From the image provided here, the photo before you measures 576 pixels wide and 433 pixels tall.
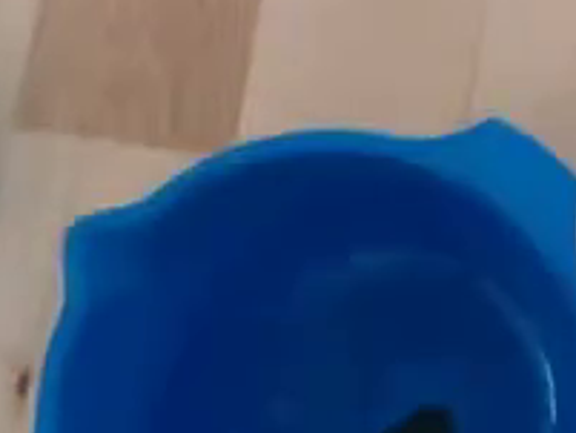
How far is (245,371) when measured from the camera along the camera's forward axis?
16.4 centimetres

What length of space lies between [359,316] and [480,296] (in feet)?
0.070

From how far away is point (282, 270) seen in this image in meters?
0.161

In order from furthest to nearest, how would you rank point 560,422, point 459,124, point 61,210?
1. point 61,210
2. point 459,124
3. point 560,422

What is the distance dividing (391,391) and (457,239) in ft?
0.101

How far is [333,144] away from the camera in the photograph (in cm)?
13.2

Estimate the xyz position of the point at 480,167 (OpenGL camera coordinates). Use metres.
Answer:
(0.026, 0.007, -0.126)

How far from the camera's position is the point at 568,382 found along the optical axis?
0.146 metres

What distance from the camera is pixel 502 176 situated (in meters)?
0.125

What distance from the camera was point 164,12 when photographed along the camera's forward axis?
192 millimetres

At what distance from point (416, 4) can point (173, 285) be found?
6.9cm

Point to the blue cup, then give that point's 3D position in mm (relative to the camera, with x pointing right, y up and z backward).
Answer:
(290,382), at (1, -29, -165)

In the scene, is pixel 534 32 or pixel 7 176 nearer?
pixel 534 32

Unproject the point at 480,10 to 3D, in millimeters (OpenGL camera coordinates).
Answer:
(35, 38, -170)

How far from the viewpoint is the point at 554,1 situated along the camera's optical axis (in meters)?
0.166

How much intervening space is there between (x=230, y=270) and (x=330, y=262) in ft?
0.058

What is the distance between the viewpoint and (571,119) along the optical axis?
0.529 ft

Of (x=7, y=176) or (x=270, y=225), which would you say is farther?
(x=7, y=176)
